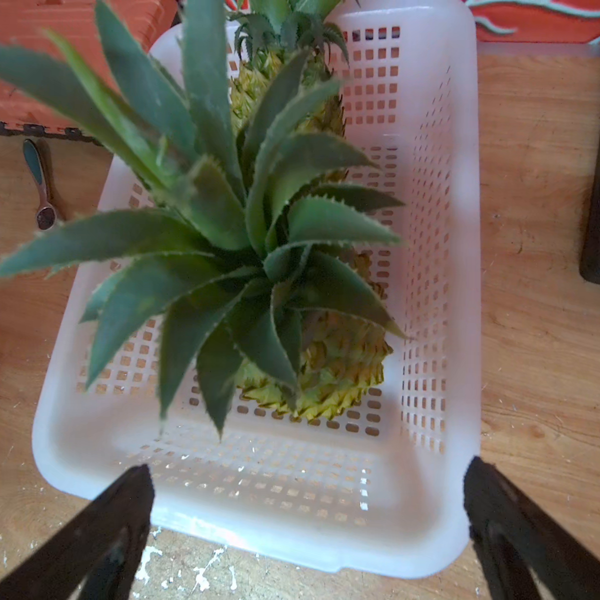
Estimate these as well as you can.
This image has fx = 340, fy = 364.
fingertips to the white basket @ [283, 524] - 9.8 cm
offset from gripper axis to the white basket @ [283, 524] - left: 1.5 cm, down: 8.8 cm
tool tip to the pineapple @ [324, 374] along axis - 6.9 cm
